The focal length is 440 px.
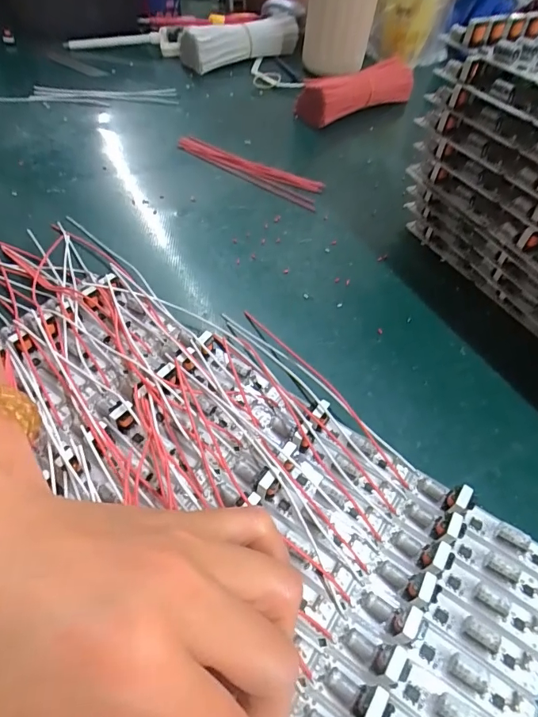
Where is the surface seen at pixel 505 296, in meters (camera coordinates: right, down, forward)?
(0.154, -0.040, 0.289)

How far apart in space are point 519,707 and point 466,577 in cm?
4.4

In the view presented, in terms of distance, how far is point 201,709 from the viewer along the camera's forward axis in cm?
11.0

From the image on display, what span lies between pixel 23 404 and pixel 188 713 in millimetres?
124

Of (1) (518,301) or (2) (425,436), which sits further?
(1) (518,301)

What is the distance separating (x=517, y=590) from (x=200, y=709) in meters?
0.143

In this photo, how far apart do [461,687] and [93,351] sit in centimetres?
22.4

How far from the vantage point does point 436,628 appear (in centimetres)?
17.5

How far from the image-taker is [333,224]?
0.336 meters

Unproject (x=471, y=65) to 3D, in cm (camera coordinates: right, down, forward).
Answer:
(10.5, -15.2, 23.0)

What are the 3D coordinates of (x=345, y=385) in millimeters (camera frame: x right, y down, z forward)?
(42, 15, 246)

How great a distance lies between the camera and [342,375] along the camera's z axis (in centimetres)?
24.8

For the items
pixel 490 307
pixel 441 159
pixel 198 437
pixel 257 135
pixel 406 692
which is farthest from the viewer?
pixel 257 135

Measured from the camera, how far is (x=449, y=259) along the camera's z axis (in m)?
0.316

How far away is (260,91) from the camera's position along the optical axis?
1.603ft

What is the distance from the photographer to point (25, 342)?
23.7 centimetres

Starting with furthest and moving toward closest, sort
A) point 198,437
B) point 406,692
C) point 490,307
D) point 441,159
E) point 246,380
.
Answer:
point 490,307, point 441,159, point 246,380, point 198,437, point 406,692

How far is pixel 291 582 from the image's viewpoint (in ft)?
0.482

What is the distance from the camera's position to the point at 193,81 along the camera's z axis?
1.604 ft

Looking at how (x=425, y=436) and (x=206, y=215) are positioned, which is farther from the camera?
(x=206, y=215)

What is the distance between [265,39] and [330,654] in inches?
21.10
